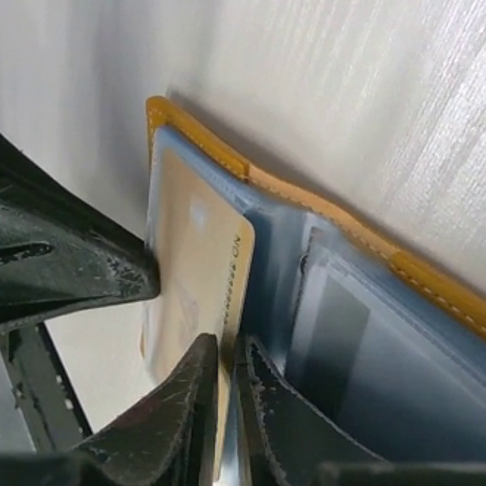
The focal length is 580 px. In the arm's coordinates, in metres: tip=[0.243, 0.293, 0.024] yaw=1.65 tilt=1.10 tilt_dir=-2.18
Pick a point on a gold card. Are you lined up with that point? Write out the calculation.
Gold card: at (203, 240)
Where the gripper would land if lowered vertically: (264, 335)
Gap right in the picture ≈ -0.008 m
Gap up in the picture ≈ 0.027 m
Picture right, in the arm's axes = (cos(yaw), sin(yaw)) = (cos(1.65), sin(1.65)) = (-0.079, 0.997)
Picture up, in the arm's axes = (-sin(yaw), cos(yaw)) = (-0.997, -0.079)
Move = gap right * picture right + gap up * picture up = -0.008 * (-0.079, 0.997) + 0.027 * (-0.997, -0.079) = (-0.026, -0.010) m
Target = tip + move = (0.243, 0.293) + (-0.026, -0.010) = (0.217, 0.283) m
Length of the move = sqrt((-0.026)^2 + (-0.010)^2) = 0.028 m
Lined up (within 0.02 m)? 0.028 >= 0.02, so no
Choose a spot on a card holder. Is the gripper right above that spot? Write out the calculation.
Card holder: at (420, 368)
Where the gripper would land if lowered vertically: (264, 335)
Gap right in the picture ≈ 0.058 m
Gap up in the picture ≈ 0.016 m, ignoring height (the point only appears below the landing spot because of the viewpoint)
Picture right, in the arm's axes = (cos(yaw), sin(yaw)) = (cos(1.65), sin(1.65)) = (-0.079, 0.997)
Picture up, in the arm's axes = (-sin(yaw), cos(yaw)) = (-0.997, -0.079)
Move = gap right * picture right + gap up * picture up = 0.058 * (-0.079, 0.997) + 0.016 * (-0.997, -0.079) = (-0.021, 0.057) m
Target = tip + move = (0.243, 0.293) + (-0.021, 0.057) = (0.222, 0.350) m
Length of the move = sqrt((-0.021)^2 + 0.057^2) = 0.061 m
Lined up (within 0.02 m)? 0.061 >= 0.02, so no
